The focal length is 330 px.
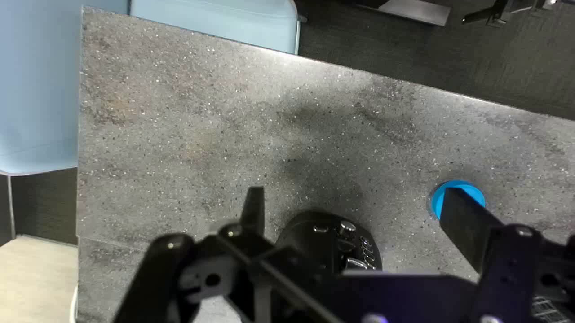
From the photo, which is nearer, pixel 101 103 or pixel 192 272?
pixel 192 272

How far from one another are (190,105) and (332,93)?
20.6 cm

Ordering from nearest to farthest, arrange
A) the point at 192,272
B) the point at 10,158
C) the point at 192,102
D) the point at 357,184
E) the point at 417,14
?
the point at 192,272, the point at 192,102, the point at 357,184, the point at 10,158, the point at 417,14

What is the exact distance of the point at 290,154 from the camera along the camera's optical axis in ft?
1.634

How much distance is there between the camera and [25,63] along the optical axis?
58.6cm

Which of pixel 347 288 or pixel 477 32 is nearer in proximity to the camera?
pixel 347 288

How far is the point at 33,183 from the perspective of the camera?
1.543m

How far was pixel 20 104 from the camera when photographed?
60.0 cm

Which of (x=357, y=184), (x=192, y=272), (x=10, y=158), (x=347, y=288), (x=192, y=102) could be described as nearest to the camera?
(x=347, y=288)

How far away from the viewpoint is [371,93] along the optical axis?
1.529 feet

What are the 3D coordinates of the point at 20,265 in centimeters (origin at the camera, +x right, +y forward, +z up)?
(-125.6, 153.9, -48.1)

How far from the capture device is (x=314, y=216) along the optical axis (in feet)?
1.638

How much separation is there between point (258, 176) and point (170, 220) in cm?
16.9

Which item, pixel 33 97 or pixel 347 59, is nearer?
pixel 33 97

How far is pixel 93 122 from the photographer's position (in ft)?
1.635

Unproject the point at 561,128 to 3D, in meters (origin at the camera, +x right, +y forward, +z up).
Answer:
(0.387, 0.471, 0.048)

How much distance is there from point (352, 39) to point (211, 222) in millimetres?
982

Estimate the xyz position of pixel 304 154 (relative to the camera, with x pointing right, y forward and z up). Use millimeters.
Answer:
(21, 497, 13)

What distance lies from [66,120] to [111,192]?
0.286 meters

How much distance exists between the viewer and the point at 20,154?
62.8 cm

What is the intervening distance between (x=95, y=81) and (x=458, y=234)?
511mm

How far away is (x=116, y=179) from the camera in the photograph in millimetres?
525

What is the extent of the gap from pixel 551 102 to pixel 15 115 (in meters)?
1.659
